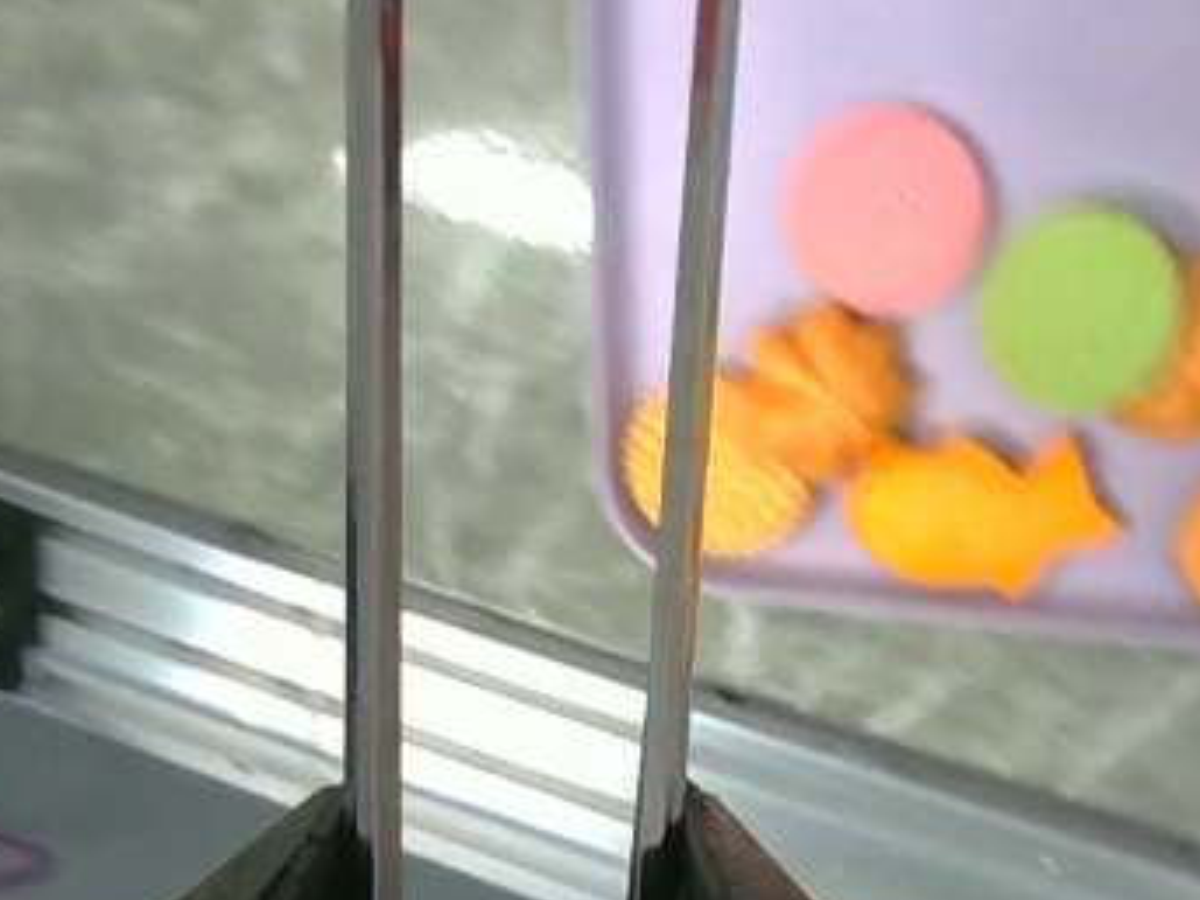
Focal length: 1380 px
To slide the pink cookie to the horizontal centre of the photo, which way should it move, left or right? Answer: left
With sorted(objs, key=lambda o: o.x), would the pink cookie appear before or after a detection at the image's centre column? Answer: after
